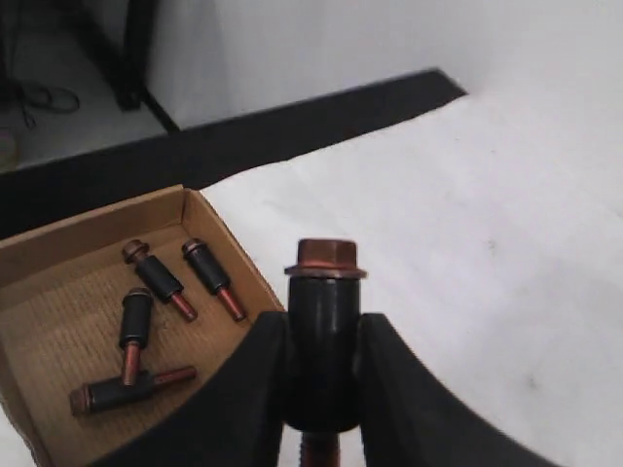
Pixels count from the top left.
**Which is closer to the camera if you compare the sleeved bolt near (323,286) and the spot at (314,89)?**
sleeved bolt near (323,286)

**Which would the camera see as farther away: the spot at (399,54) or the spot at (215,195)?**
spot at (399,54)

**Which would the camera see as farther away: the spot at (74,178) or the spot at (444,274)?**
spot at (444,274)

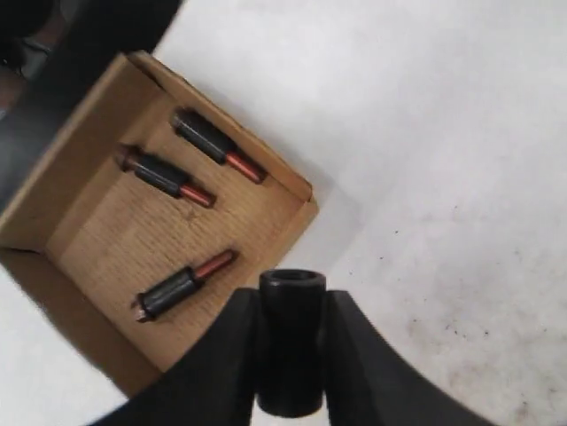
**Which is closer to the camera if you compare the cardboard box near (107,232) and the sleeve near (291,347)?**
sleeve

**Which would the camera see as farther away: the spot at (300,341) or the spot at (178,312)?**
spot at (178,312)

